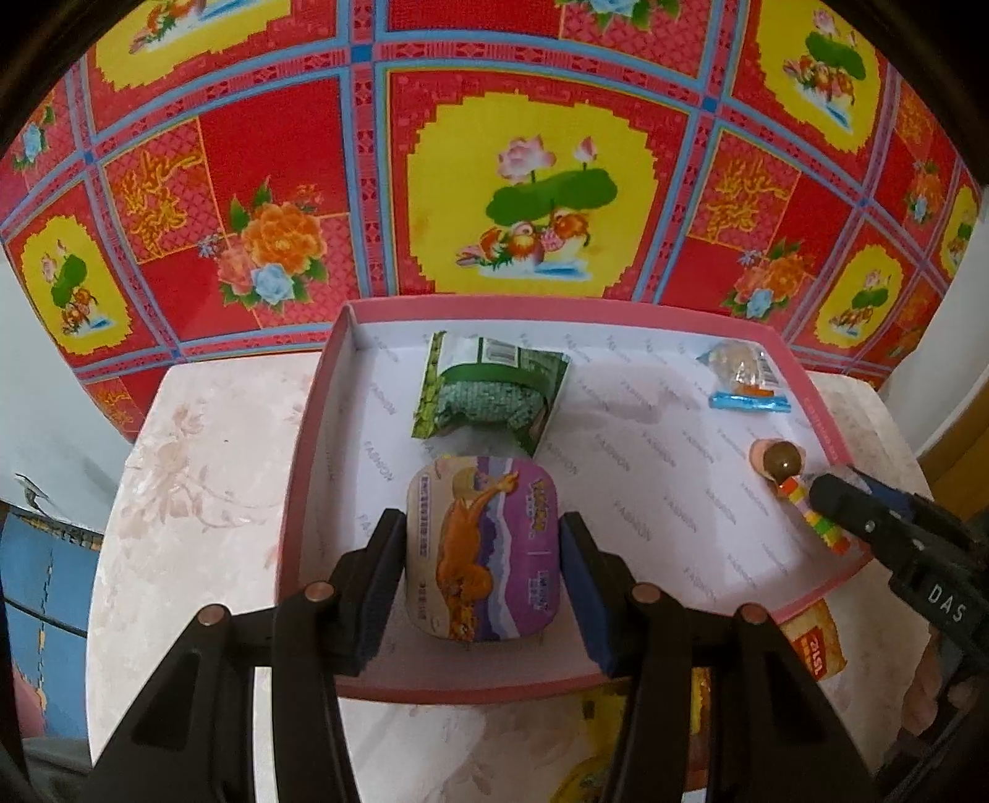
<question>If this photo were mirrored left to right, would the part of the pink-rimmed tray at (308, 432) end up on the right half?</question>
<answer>yes</answer>
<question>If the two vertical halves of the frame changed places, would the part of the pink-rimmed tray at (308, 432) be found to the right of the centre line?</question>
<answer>yes</answer>
